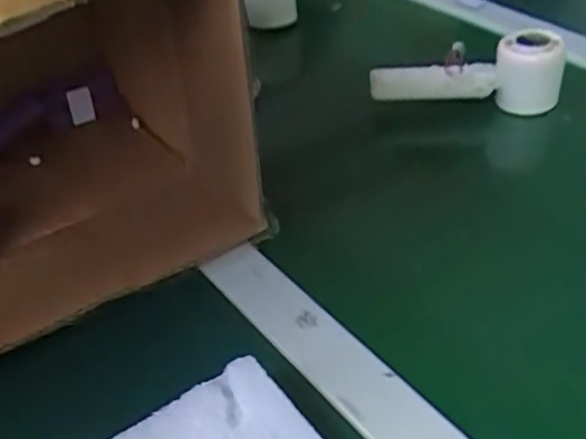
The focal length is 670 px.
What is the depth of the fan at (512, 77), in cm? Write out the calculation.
Edge pixels: (370, 71), (563, 71)
Real size ≈ 17.7 cm
Size in the image = 563 − 370 = 193 px
Distance = focal length × real size ÷ size in the image = 670 × 17.7 ÷ 193 = 61.4 cm
